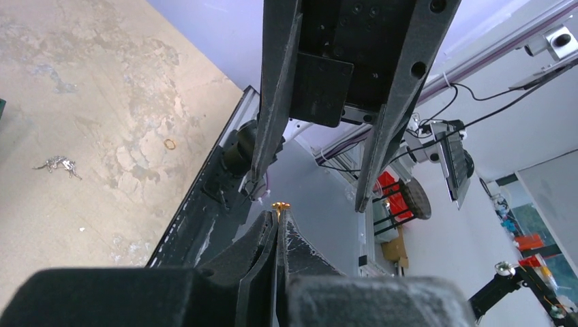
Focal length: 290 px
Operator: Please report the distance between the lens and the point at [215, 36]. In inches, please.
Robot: Estimated at 29.2 inches.
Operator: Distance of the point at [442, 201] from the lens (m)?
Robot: Roughly 2.621 meters from the viewpoint.
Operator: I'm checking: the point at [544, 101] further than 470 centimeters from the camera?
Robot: No
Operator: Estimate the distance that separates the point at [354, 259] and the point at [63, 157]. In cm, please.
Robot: Straight line: 70.6 centimeters.
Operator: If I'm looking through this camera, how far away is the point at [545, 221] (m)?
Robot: Approximately 2.493 meters.
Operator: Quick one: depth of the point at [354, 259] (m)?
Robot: Looks like 0.828 meters.
